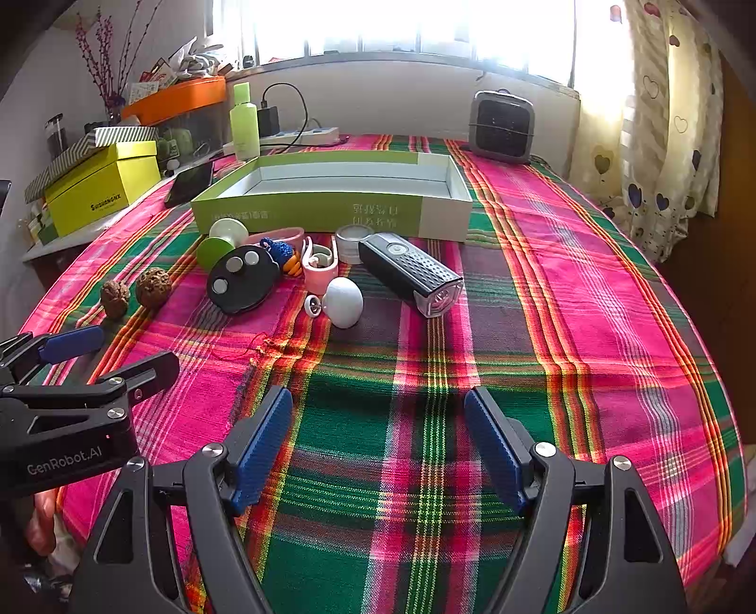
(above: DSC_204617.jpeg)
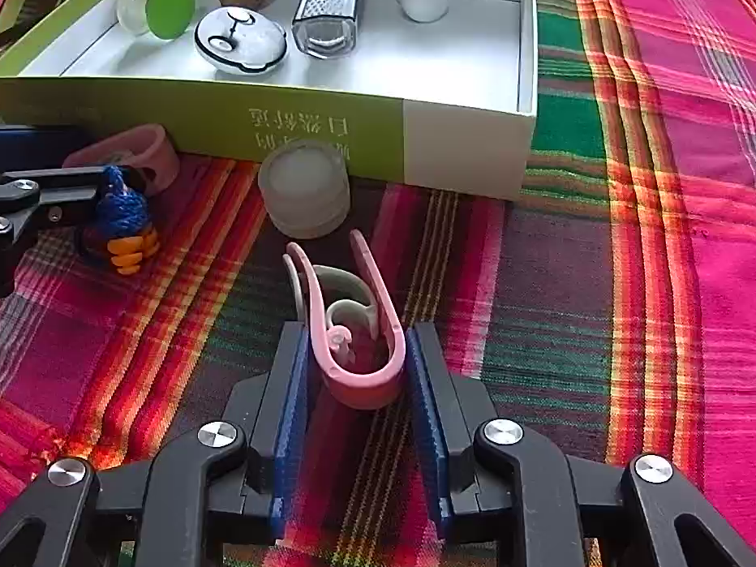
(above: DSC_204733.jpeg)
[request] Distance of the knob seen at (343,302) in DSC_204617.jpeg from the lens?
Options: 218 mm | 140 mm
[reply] 140 mm
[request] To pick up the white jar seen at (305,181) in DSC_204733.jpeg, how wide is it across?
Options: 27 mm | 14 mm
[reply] 27 mm
